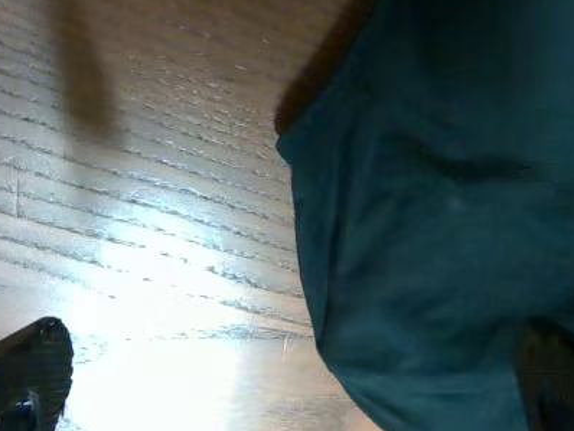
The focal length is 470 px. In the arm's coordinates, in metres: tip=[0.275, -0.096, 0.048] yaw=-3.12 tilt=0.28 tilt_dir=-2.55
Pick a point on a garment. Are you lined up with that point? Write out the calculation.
Garment: pixel (509, 150)
Where the gripper would land: (238, 223)
Gap right in the image ≈ 0.095 m
Gap up in the image ≈ 0.021 m
Image right, in the arm's axes = (cos(yaw), sin(yaw)) = (cos(-3.12), sin(-3.12)) = (-1.000, -0.022)
Image up, in the arm's axes = (-sin(yaw), cos(yaw)) = (0.022, -1.000)
Move = gap right · image right + gap up · image up = 0.095 · (-1.000, -0.022) + 0.021 · (0.022, -1.000) = (-0.095, -0.023) m
Goal = tip + move = (0.275, -0.096) + (-0.095, -0.023) = (0.180, -0.119) m
Distance to move = √((-0.095)² + (-0.023)²) = 0.098 m
Lined up (within 0.02 m)? 0.098 ≥ 0.02, so no
